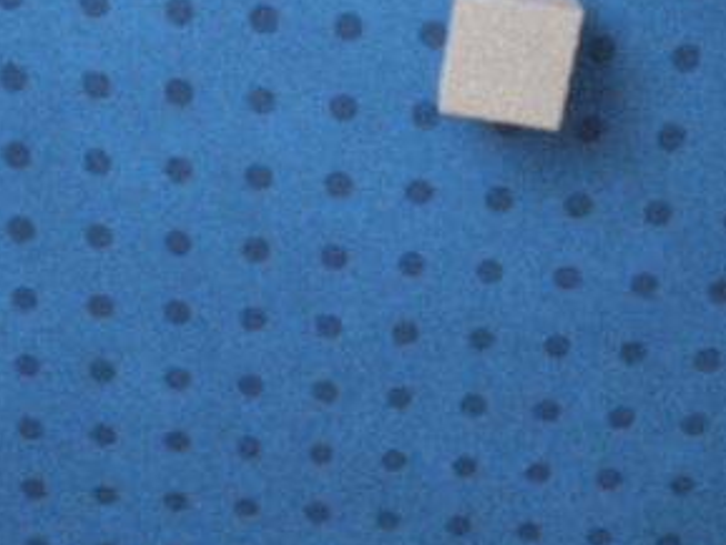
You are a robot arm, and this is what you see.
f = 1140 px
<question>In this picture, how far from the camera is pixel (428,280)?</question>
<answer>Depth: 49.5 centimetres.</answer>
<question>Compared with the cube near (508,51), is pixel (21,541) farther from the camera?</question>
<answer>yes</answer>
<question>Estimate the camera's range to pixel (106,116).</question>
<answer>47.3 centimetres from the camera.</answer>
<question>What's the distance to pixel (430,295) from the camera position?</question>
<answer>49.8 centimetres, roughly.</answer>
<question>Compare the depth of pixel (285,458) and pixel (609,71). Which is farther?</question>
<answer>Pixel (285,458) lies farther out.</answer>
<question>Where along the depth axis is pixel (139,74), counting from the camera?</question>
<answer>Somewhere near 46.4 centimetres.</answer>
